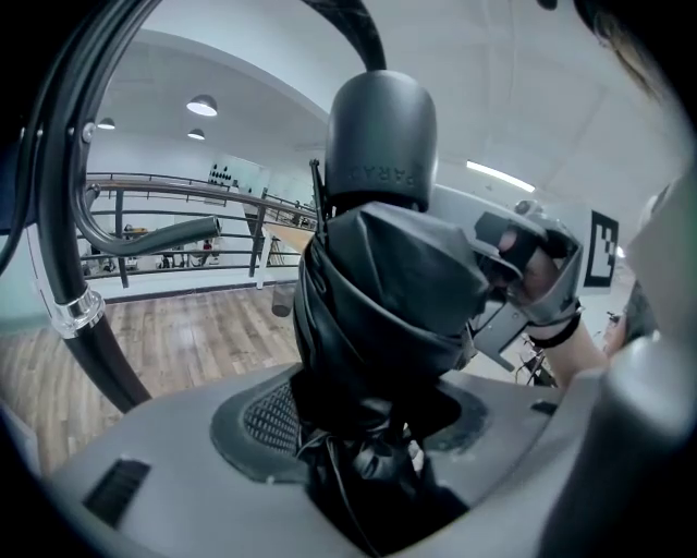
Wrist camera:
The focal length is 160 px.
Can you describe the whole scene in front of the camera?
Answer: A dark cylindrical object and bunched black material fill the middle of a wide, fisheye view. Behind them is a bright indoor space with a wood-look floor, a railing and ceiling lights. On the right, a person's hand is holding a device near a black-and-white square marker.
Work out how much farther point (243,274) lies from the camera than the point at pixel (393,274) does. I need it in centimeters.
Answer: 171.5 cm
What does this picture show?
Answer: It shows a fisheye view of a dark cylinder and wrapped dark material close to the camera, inside a bright room with a person's hand at the right.
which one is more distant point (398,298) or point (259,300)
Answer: point (259,300)
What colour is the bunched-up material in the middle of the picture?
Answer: Black
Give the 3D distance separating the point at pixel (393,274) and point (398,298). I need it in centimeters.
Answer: 1.1 cm
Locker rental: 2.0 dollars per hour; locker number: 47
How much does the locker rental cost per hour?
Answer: The locker rental costs 2.0 dollars per hour.
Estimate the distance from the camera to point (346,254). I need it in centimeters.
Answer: 7.3 cm
